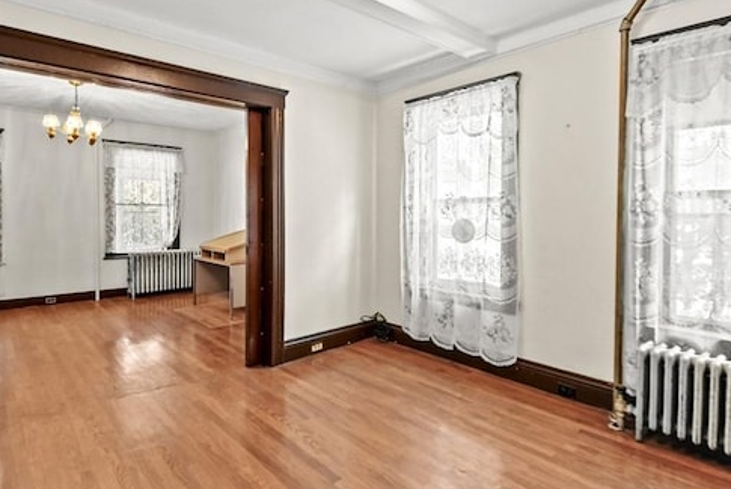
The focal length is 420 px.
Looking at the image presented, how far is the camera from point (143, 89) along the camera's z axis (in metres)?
3.06

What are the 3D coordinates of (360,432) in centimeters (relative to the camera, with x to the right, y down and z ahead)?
(-3, 114, 265)

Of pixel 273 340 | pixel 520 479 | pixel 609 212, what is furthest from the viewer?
pixel 273 340

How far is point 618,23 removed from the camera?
264cm

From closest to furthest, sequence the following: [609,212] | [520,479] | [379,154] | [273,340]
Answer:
[520,479] < [609,212] < [273,340] < [379,154]

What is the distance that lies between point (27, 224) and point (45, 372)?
340 cm

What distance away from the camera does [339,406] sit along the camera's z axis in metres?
2.99

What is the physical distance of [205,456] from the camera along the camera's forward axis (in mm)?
2387

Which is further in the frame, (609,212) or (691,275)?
(609,212)

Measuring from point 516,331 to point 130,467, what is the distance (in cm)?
266

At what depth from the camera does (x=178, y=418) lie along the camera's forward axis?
2.81 m

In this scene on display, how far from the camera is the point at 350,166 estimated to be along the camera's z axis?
4330 mm

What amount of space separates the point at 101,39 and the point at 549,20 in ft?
10.3

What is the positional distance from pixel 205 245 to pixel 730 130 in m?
5.77

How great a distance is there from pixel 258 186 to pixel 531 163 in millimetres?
2329

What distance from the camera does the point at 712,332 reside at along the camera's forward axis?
2312 millimetres

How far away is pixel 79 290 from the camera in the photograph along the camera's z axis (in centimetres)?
635

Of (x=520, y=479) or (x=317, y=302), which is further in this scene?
(x=317, y=302)

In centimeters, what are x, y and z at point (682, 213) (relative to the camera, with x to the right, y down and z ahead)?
(182, -18, 238)

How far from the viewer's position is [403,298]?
4.20m

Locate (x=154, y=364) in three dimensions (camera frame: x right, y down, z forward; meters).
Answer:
(-1.85, 1.04, 3.78)

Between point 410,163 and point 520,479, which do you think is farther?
point 410,163

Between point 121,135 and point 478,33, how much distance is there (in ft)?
19.0
